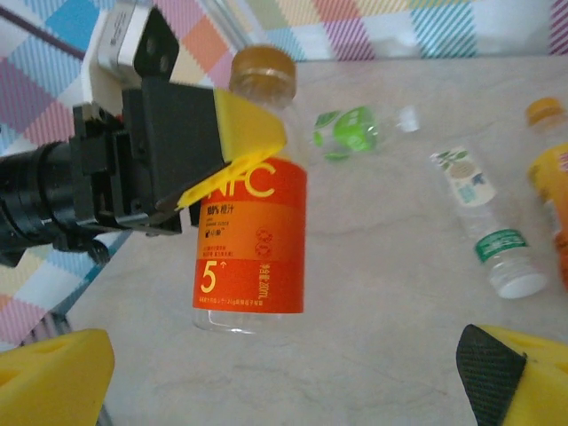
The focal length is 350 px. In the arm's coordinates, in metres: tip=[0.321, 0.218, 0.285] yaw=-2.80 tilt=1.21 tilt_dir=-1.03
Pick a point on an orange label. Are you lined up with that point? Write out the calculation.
Orange label: pixel (251, 245)
Where the gripper would land if lowered vertically: below the image
Gap right in the image ≈ -0.032 m
Gap up in the image ≈ 0.061 m
Image right, in the arm's axes = (cos(yaw), sin(yaw)) = (cos(-2.80), sin(-2.80)) = (-0.942, -0.335)
Image up, in the arm's axes = (-sin(yaw), cos(yaw)) = (0.335, -0.942)
Move = gap right × image right + gap up × image up = -0.032 × (-0.942, -0.335) + 0.061 × (0.335, -0.942) = (0.051, -0.047) m
New position = tip + move = (0.321, 0.218) + (0.051, -0.047) = (0.372, 0.171) m
Length of the move = √(0.051² + (-0.047)²) = 0.069 m
Lined up (within 0.02 m)? 0.069 ≥ 0.02, so no
